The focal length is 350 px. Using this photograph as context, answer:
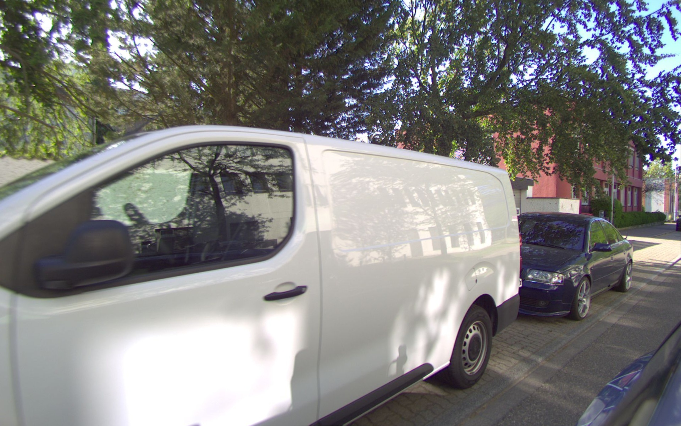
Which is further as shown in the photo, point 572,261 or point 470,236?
point 572,261

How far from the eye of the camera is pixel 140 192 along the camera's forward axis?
5.27ft

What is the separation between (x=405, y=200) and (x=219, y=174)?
4.22ft

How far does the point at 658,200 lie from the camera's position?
53.4 meters

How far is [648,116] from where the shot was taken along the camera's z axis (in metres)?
7.15

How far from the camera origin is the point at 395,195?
2.14 meters

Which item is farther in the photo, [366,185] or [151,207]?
[366,185]

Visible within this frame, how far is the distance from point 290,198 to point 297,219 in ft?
0.36

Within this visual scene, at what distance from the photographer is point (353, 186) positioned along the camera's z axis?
1820mm

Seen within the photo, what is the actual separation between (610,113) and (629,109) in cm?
61

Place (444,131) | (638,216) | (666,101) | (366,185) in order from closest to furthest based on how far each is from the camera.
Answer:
(366,185) < (444,131) < (666,101) < (638,216)

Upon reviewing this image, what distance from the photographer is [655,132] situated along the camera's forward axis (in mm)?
7025

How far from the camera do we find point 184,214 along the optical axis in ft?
5.10

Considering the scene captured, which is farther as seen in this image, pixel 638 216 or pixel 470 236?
pixel 638 216

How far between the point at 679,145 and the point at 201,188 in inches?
380

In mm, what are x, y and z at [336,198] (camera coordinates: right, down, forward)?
(1, -47, 1700)

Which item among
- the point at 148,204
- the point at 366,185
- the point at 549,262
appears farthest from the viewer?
the point at 549,262

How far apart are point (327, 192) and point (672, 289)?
27.4 ft

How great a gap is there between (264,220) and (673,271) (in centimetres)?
1147

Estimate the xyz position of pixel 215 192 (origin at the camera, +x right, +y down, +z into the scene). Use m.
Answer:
(-0.54, -0.07, 1.57)

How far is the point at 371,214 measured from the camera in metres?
1.87

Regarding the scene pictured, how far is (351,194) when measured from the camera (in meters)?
2.09

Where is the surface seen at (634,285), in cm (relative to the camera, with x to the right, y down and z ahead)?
(589, 145, 695)
